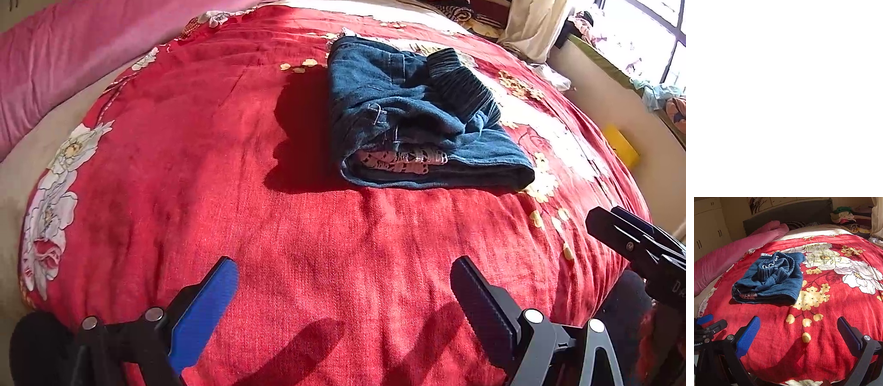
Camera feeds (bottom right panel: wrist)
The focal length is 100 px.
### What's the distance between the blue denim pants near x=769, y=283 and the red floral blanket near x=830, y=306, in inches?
A straight line from the blue denim pants near x=769, y=283 to the red floral blanket near x=830, y=306 would be 5.4 in long.

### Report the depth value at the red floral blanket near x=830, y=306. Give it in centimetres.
The red floral blanket near x=830, y=306 has a depth from the camera of 16.5 cm.

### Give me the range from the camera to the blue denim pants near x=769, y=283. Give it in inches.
The blue denim pants near x=769, y=283 has a depth from the camera of 8.4 in.

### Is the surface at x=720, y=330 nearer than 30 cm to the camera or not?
yep

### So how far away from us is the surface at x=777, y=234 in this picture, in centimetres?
Looking through the camera, the surface at x=777, y=234 is about 95.3 cm away.

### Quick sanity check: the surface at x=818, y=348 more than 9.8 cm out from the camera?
yep

